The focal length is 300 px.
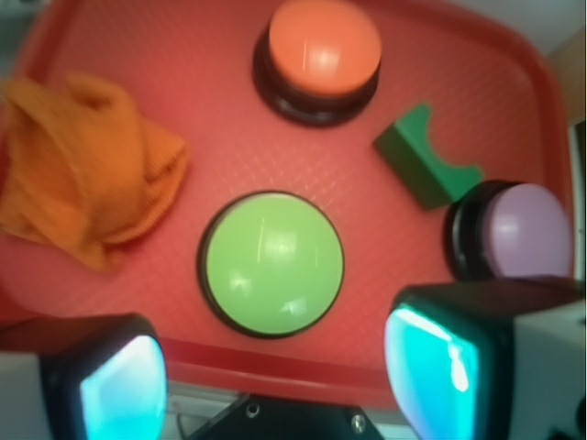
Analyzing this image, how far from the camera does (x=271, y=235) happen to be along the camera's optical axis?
0.500 ft

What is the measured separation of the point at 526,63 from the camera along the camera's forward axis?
0.780 feet

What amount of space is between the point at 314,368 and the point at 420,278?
3.51 inches

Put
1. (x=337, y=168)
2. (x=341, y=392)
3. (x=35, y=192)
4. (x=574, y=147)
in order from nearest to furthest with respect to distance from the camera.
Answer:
(x=35, y=192) < (x=341, y=392) < (x=337, y=168) < (x=574, y=147)

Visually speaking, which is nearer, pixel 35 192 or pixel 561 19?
pixel 35 192

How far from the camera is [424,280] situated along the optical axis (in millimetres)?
195

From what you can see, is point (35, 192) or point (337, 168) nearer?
point (35, 192)

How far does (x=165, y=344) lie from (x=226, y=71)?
0.573 feet

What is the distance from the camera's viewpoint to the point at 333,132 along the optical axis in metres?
0.202

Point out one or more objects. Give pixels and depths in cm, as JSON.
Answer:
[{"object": "green button", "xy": [271, 261], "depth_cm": 15.0}]

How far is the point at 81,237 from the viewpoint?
0.125 m

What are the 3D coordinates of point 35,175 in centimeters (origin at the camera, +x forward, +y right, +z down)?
(13.5, -11.5, -2.3)

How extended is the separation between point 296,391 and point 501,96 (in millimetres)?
266

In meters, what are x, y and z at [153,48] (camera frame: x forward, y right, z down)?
(0.195, -0.084, -0.118)

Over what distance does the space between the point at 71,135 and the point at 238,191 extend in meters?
0.090

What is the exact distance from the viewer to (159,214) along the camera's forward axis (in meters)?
0.165

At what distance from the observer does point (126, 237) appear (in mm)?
152

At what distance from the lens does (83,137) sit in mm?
136
